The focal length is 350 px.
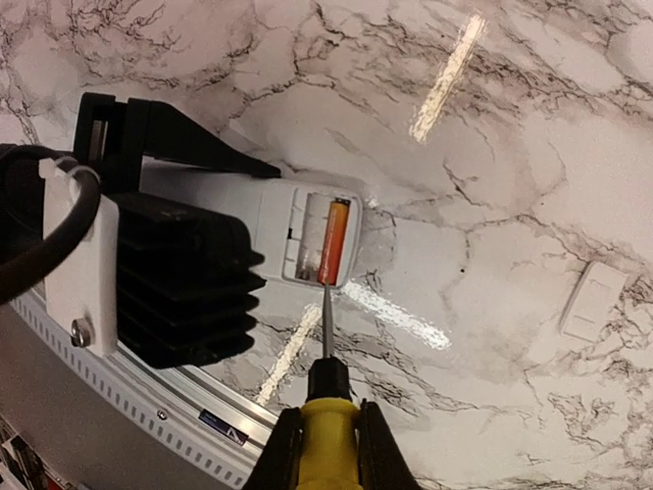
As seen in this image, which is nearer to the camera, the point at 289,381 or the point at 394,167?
the point at 394,167

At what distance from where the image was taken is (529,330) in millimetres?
179

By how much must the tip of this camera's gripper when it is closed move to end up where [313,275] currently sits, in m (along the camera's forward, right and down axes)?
(0.091, -0.005, -0.034)

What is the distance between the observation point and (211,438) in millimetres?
260

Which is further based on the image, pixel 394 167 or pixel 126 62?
pixel 126 62

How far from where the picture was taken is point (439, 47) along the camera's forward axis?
0.155m

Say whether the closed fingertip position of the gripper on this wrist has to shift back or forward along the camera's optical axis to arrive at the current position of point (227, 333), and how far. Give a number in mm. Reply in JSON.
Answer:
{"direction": "back", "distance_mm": 26}

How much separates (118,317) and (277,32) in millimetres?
171

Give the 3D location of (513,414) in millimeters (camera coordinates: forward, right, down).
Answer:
(194, 132, 117)

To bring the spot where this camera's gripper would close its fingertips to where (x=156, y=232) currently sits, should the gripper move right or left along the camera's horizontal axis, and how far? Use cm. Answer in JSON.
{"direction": "left", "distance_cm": 3.4}

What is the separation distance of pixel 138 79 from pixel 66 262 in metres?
0.181

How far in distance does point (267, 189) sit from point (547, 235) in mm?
152

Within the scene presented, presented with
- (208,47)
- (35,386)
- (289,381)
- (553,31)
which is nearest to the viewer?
(553,31)

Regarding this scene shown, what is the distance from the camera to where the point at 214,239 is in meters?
0.066

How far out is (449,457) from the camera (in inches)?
8.38

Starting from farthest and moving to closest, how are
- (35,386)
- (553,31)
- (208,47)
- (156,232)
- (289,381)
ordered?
(35,386)
(289,381)
(208,47)
(553,31)
(156,232)

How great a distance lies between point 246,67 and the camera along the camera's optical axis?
0.594 ft

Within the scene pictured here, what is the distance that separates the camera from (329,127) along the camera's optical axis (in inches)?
7.06

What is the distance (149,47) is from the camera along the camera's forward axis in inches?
7.51

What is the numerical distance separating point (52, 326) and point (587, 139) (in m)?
0.463

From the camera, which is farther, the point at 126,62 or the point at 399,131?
the point at 126,62

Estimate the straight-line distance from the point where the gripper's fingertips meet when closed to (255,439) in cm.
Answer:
19.5

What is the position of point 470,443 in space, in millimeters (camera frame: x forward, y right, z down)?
(206, 108, 142)

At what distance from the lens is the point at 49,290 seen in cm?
7.9

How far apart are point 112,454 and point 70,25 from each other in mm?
451

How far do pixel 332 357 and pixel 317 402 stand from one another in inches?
0.80

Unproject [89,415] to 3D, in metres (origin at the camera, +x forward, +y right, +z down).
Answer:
(0.308, -0.261, 0.197)
